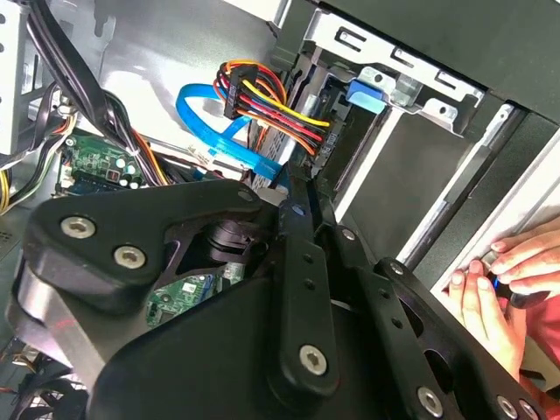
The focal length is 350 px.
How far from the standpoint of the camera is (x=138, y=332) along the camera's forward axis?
70mm

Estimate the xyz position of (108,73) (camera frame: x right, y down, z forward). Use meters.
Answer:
(-0.141, -0.111, 0.284)

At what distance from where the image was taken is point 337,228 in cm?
13.0

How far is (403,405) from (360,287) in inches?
1.42

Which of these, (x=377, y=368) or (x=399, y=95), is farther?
(x=399, y=95)

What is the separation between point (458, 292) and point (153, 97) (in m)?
0.409

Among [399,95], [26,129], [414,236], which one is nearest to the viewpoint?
[399,95]

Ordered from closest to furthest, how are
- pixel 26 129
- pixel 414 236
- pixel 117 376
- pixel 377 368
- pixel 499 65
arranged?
pixel 117 376, pixel 377 368, pixel 499 65, pixel 414 236, pixel 26 129

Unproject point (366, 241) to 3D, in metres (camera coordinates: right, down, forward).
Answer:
(0.067, 0.026, 0.266)

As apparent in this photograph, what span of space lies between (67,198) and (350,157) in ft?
0.429

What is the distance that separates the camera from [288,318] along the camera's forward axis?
0.072 metres

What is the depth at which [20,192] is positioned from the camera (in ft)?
0.976

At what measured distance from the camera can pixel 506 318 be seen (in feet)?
1.394

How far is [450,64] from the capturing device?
0.136 m

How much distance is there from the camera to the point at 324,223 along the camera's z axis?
131 millimetres

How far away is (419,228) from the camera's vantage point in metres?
0.182

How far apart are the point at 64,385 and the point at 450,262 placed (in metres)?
0.367

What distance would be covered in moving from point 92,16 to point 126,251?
0.684 feet

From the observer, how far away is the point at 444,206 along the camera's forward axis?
0.576ft

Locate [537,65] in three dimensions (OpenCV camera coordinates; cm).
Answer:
(10.5, -5.8, 13.9)

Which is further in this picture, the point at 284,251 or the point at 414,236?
the point at 414,236

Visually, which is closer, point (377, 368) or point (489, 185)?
point (377, 368)

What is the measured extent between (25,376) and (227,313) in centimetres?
36.8
